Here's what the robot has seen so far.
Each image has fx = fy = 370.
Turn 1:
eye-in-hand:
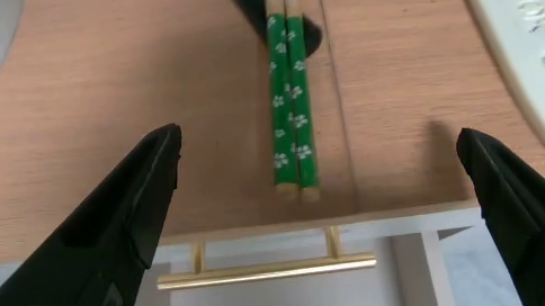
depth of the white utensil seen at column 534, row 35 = 14.5cm
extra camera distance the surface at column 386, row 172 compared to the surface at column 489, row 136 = 2.4cm
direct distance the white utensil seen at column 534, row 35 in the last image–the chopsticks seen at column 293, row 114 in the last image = 10.6cm
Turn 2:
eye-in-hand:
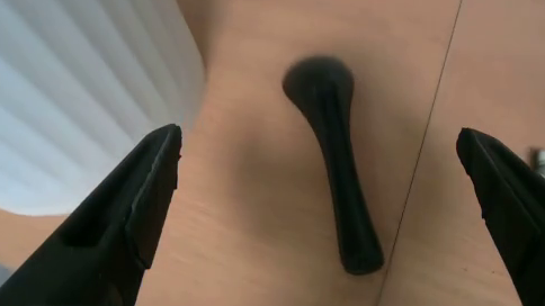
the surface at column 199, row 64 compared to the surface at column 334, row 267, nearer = the surface at column 334, row 267
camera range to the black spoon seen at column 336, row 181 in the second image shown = 19.8cm
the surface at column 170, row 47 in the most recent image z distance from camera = 20.1cm
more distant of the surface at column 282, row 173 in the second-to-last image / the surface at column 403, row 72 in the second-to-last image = the surface at column 403, row 72 in the second-to-last image
